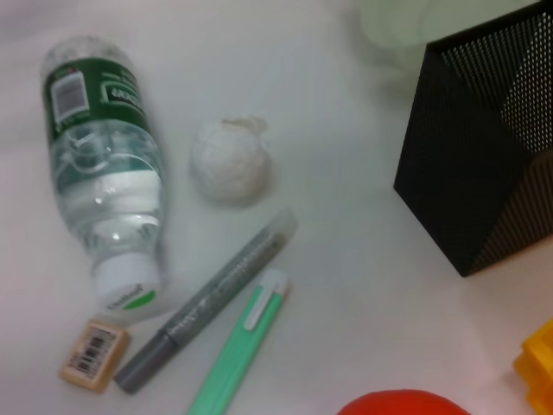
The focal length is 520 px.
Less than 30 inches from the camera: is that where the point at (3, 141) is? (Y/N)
Y
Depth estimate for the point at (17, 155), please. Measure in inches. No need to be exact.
Roughly 14 inches from the viewpoint.
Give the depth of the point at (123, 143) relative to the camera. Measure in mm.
288 millimeters from the camera.
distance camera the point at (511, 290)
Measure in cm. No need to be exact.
Estimated at 28 centimeters.
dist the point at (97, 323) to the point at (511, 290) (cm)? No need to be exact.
approx 22 centimeters
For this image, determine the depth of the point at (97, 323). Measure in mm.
The depth is 274 millimeters.
